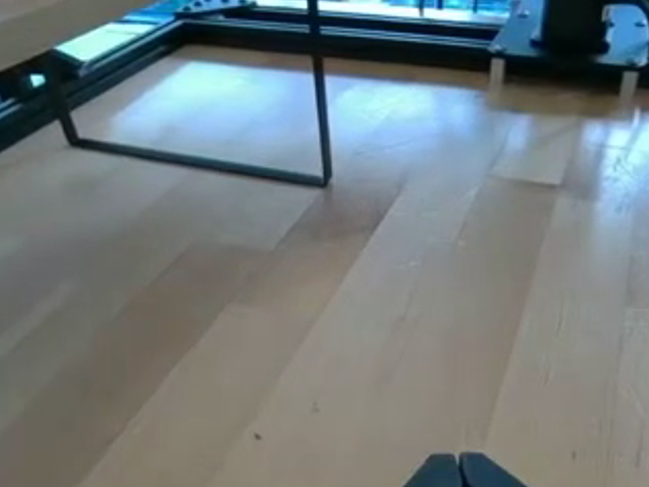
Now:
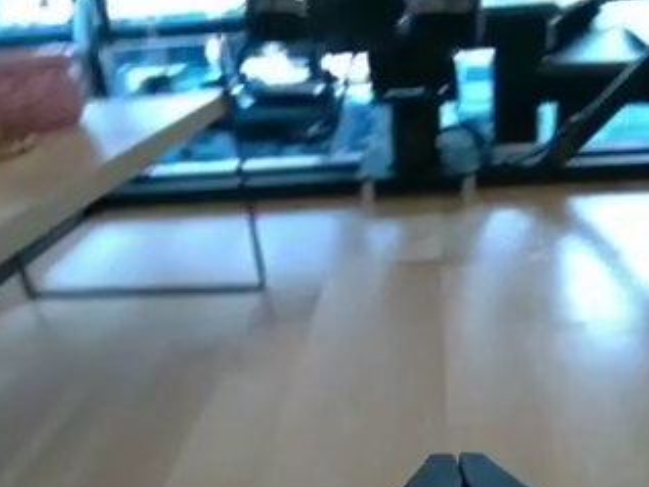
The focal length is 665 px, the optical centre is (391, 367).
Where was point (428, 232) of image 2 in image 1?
[555, 142]
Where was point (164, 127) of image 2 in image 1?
out of view
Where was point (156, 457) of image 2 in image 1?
[116, 403]
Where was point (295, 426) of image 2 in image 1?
[294, 398]
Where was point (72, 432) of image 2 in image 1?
[41, 341]
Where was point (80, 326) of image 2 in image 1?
[108, 195]
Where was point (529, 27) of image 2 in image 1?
out of view
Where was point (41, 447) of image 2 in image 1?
[2, 353]
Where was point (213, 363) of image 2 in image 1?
[232, 279]
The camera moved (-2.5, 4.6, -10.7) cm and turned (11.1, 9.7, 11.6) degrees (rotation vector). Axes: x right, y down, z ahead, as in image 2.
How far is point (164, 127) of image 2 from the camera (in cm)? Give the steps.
In image 1: out of view, so can't triangulate
Estimated depth ≈ 37.4 cm
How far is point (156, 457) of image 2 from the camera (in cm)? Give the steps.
In image 1: (116, 403)
Lens distortion: small
Corrected for the turn = (116, 403) rotated by (-11.1, -9.7, -11.6) degrees = (-12, 620)
Disparity in x = -12 - 156 = -168 px
Pixels from centre = -12 - 391 = -403 px
Depth = (focal length · move right - pixels from centre · move ahead) / disparity = (665 · (-2.5) - (-403) · (-10.7)) / (-168) = (-1662.5 - 4312.1) / (-168) = -5974.6 / (-168) = 35.6 cm
